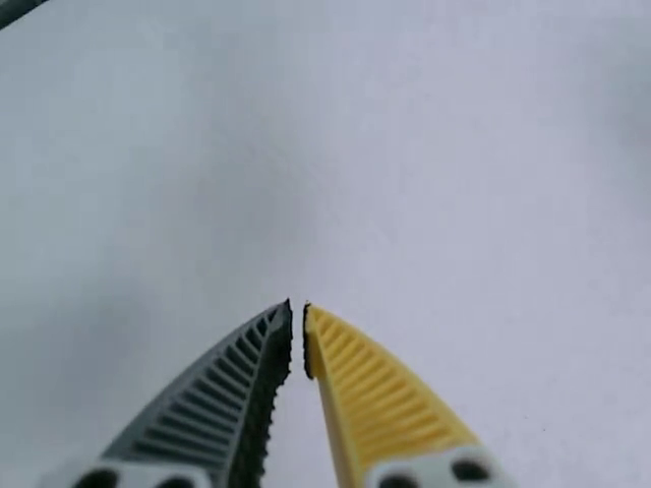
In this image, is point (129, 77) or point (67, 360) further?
point (129, 77)

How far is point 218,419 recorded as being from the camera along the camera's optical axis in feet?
0.292

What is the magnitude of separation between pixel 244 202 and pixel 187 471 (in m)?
0.177

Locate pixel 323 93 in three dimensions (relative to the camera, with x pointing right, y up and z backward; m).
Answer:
(-0.001, 0.086, -0.259)

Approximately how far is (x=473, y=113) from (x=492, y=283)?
3.74 inches

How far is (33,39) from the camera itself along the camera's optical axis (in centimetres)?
27.7

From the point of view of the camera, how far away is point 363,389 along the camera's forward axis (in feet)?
0.329

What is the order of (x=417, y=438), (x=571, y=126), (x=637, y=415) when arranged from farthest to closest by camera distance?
1. (x=571, y=126)
2. (x=637, y=415)
3. (x=417, y=438)

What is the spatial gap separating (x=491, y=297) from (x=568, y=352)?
0.041 meters

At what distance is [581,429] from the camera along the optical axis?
203 mm

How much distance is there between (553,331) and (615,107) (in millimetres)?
131

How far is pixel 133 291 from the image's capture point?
22.7cm

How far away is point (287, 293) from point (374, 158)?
0.284ft

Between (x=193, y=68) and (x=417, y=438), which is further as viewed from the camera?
(x=193, y=68)

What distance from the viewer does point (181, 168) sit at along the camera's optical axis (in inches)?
9.75

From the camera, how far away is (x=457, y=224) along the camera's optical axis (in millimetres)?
234

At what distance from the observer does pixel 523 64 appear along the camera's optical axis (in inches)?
10.25

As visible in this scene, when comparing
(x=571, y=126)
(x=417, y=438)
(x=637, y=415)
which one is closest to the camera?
(x=417, y=438)

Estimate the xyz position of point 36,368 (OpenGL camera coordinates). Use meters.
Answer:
(-0.137, -0.058, -0.216)

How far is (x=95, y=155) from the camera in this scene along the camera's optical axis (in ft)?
0.826

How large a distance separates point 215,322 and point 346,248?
0.074 meters

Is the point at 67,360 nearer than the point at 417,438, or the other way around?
the point at 417,438

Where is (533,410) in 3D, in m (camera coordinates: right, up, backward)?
(0.092, -0.073, -0.206)
